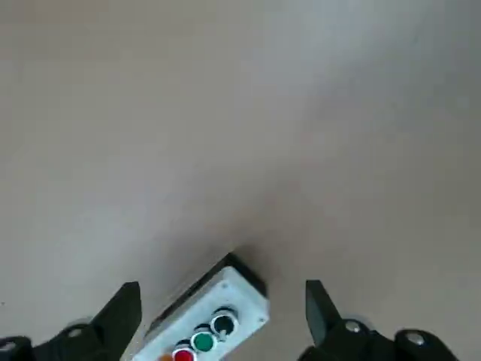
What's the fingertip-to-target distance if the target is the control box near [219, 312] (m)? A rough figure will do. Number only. 0.17
